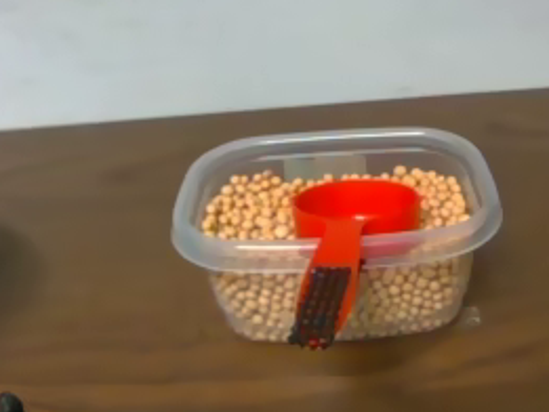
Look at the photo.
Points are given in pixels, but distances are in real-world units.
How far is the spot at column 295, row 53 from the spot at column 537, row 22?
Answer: 21.1 cm
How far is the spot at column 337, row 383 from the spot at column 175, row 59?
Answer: 36.0 cm
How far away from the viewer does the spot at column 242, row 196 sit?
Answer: 37.6 cm
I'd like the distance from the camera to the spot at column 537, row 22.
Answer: 56.9 cm
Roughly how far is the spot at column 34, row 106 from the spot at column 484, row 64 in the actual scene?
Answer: 39.5 cm
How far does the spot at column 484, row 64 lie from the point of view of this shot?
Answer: 58.9 cm
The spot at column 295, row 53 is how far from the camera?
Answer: 59.0 cm
